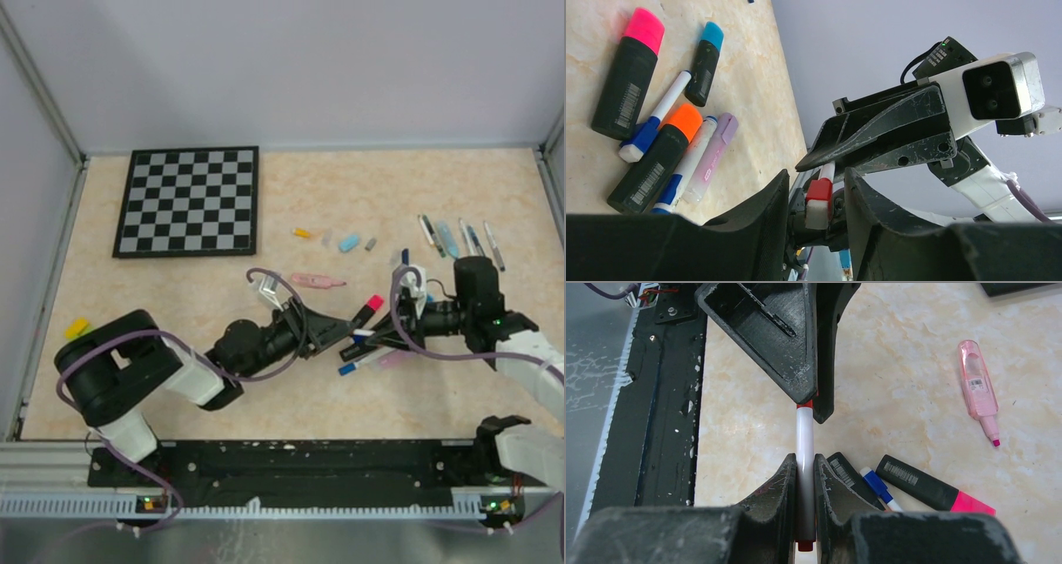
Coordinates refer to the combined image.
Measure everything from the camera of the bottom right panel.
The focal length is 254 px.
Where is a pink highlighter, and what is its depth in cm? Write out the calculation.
Location: (979, 391)
Edges: (964, 340), (992, 445)
Apparent span = sqrt((992 - 964)**2 + (445 - 340)**2) = 109 px
Real span ~ 11.7 cm
Depth = focal length * real span / apparent span = 254 * 11.7 / 109 = 27.3 cm
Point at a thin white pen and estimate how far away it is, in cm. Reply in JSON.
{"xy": [804, 435], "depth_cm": 13.4}
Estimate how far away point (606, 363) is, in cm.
37.7
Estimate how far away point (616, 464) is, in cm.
30.2
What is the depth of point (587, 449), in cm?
31.8
